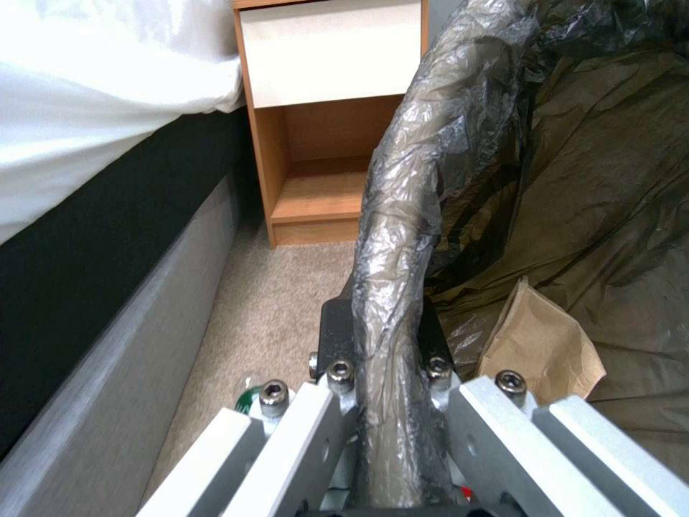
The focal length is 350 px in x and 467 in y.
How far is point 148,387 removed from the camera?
0.48 metres

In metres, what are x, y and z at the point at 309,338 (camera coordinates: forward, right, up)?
(0.663, -0.063, -0.110)

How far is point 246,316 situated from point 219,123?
0.30 metres

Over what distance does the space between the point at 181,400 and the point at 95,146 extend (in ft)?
1.08

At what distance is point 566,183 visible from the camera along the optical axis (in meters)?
0.20

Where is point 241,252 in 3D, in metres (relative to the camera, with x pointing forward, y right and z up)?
(0.883, -0.256, 0.017)

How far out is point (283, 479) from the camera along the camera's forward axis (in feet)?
0.23

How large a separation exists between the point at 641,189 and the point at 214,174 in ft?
2.21

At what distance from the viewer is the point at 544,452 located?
0.07 meters

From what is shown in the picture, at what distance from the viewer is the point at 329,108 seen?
3.420 ft

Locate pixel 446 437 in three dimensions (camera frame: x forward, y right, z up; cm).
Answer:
(9.8, 2.9, -3.7)

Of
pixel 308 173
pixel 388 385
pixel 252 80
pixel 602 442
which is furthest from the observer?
pixel 308 173

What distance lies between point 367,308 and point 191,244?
0.60 meters

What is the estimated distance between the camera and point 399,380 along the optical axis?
0.10 m

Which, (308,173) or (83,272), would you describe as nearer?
(83,272)

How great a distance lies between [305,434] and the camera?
0.08m

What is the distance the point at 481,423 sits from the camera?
0.266ft

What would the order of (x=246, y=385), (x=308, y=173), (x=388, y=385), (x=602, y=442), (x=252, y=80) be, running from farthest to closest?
(x=308, y=173), (x=252, y=80), (x=246, y=385), (x=388, y=385), (x=602, y=442)

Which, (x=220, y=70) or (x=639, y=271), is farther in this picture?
(x=220, y=70)

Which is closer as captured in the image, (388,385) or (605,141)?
(388,385)

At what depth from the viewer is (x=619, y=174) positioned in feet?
0.65

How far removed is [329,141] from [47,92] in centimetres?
80.9

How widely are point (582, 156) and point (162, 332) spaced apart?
53.5 centimetres
